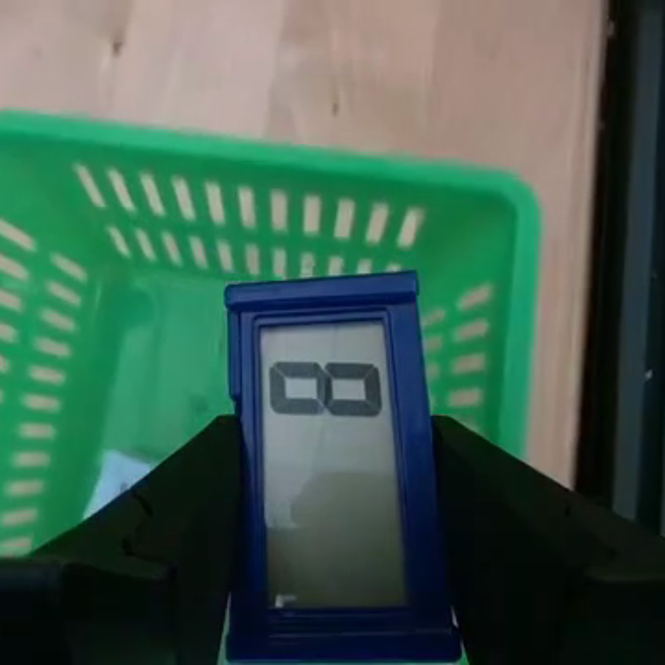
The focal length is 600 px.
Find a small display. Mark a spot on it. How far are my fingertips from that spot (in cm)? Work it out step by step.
Where the fingertips would meet: at (328, 443), depth ≈ 11.0 cm
Small display: at (331, 486), depth ≈ 9.3 cm
Forward = object depth - fingertip depth = 9.3 - 11.0 = -1.7 cm
Right of the fingertips ≈ -0.1 cm
Down from the fingertips ≈ 0.4 cm
Distance = sqrt(forward^2 + right^2 + down^2) = sqrt((-1.7)^2 + (-0.1)^2 + 0.4^2) = 1.7 cm
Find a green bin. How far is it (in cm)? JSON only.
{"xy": [106, 220], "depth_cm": 15.0}
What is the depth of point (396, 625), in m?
0.087
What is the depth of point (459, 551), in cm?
8.5
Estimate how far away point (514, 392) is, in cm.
11.2
